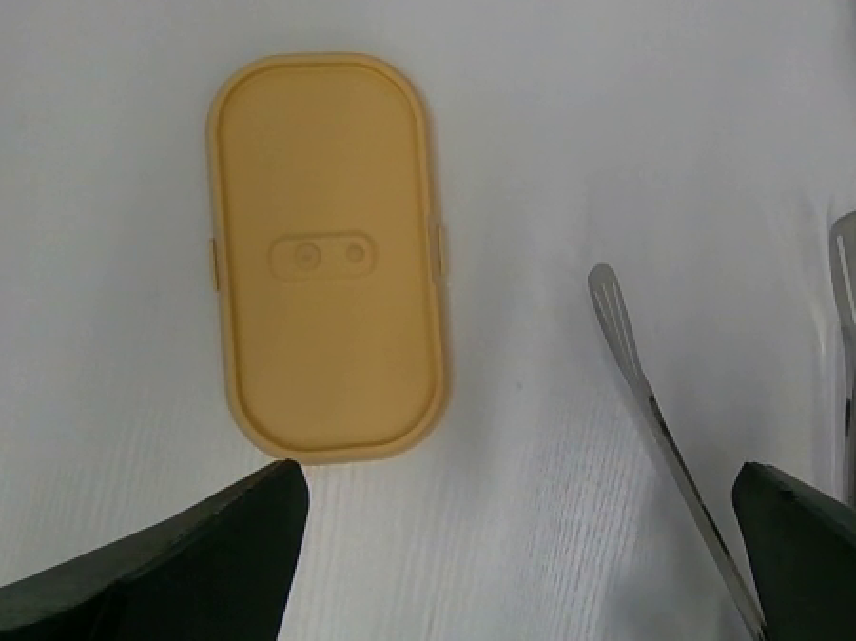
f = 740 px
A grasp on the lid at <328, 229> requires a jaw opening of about 10 centimeters.
